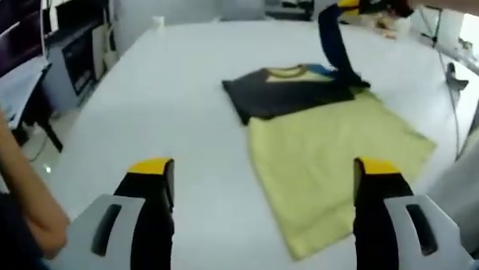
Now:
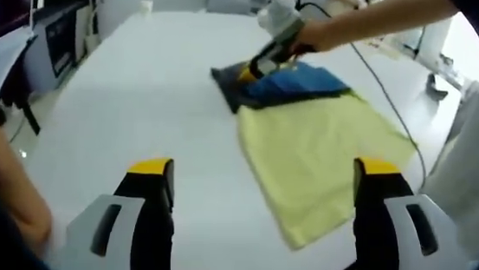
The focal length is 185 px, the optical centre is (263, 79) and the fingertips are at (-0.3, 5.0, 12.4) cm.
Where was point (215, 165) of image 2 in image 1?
[221, 177]
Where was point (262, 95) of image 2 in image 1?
[273, 104]
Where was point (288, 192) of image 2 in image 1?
[294, 202]
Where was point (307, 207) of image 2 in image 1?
[312, 217]
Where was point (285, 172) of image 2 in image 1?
[292, 182]
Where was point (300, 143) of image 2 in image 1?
[309, 151]
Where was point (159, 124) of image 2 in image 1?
[169, 137]
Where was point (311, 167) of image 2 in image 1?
[319, 175]
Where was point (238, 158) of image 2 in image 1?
[246, 170]
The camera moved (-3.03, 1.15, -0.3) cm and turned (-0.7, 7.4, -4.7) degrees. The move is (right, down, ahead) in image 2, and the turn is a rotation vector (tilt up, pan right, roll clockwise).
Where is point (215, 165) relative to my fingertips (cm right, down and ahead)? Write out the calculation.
Same point in image 1: (221, 177)
Lens distortion: noticeable, but triangulation still works here
With the camera's turn undone = (221, 177) rotated by (0.7, -7.4, 4.7) degrees = (187, 173)
Shift in x = 187 − 215 = -28 px
Pixels from centre = 187 − 263 = -76 px
Depth = (focal length × move right − pixels from centre × move ahead) / shift = (185 × (-3.03) − (-76) × (-0.3)) / (-28) = (-560.55 − 22.8) / (-28) = -583.35 / (-28) = 20.8 cm
Right of the camera ≈ -6.1 cm
Down from the camera ≈ 10.7 cm
From the fingertips = (right, down, depth) − fingertips = (-6.1, 10.7, 20.8) − (-0.3, 5.0, 12.4) = (-5.8, 5.7, 8.4) cm
Would closing now pinch that exact spot? no
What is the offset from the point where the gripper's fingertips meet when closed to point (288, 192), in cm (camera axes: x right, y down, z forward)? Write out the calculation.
Same point in image 1: (294, 202)
Lens distortion: noticeable, but triangulation still works here
With the camera's turn undone = (294, 202) rotated by (0.7, -7.4, 4.7) degrees = (260, 199)
Shift in x = 260 − 288 = -28 px
Pixels from centre = 260 − 263 = -3 px
Depth = (focal length × move right − pixels from centre × move ahead) / shift = (185 × (-3.03) − (-3) × (-0.3)) / (-28) = (-560.55 − 0.9) / (-28) = -561.45 / (-28) = 20.1 cm
Right of the camera ≈ 3.2 cm
Down from the camera ≈ 14.2 cm
From the fingertips = (right, down, depth) − fingertips = (3.2, 14.2, 20.1) − (-0.3, 5.0, 12.4) = (3.5, 9.2, 7.7) cm
Would closing now pinch that exact spot? no
